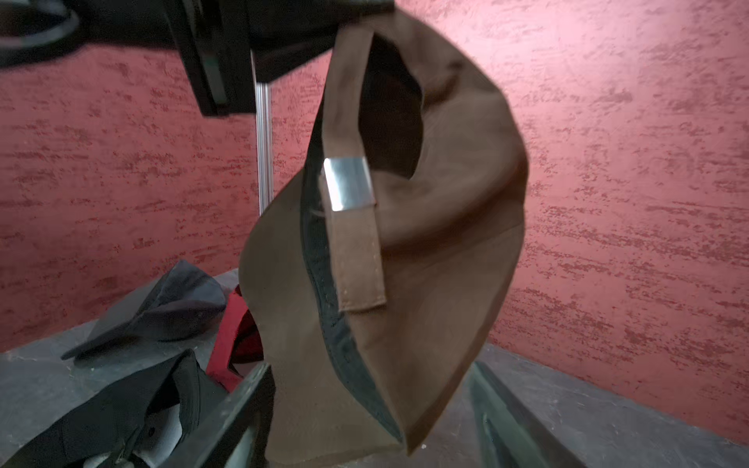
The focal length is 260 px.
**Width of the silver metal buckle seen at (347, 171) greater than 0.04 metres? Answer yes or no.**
No

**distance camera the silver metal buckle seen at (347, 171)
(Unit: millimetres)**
116 millimetres

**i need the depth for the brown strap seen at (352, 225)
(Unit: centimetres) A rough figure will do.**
11 centimetres

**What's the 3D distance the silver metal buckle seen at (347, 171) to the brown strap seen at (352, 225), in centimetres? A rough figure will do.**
2 centimetres

